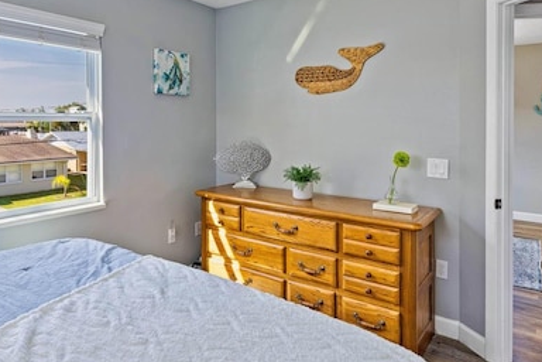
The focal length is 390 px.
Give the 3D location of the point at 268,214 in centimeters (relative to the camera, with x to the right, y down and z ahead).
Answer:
(-2, 22, 274)

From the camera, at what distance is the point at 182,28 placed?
3162mm

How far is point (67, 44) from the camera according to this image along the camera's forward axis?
239 cm

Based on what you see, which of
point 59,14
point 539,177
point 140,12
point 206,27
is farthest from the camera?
point 539,177

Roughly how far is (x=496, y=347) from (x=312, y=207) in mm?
1290

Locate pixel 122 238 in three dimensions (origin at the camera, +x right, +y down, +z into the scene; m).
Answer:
(-1.08, 0.40, 2.88)

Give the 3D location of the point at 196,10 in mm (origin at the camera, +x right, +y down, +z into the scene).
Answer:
(-646, -1482, 3279)

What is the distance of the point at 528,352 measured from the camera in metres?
2.50

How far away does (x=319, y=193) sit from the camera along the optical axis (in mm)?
3079

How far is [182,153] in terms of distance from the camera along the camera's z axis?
3.28 metres

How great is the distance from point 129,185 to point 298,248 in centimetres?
131

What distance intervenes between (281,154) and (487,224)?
1.55 meters

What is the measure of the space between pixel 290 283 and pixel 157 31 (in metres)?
2.11

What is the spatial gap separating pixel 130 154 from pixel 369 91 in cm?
179

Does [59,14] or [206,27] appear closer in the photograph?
[59,14]

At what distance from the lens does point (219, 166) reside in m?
3.39

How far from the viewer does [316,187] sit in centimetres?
309

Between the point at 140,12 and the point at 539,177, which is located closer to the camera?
the point at 140,12

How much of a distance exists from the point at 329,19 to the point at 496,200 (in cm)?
167

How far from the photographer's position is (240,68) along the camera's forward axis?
11.1 feet

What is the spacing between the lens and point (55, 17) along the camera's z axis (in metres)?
2.28

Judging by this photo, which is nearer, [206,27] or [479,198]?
[479,198]

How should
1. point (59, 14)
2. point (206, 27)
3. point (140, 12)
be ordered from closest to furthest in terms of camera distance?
point (59, 14) < point (140, 12) < point (206, 27)
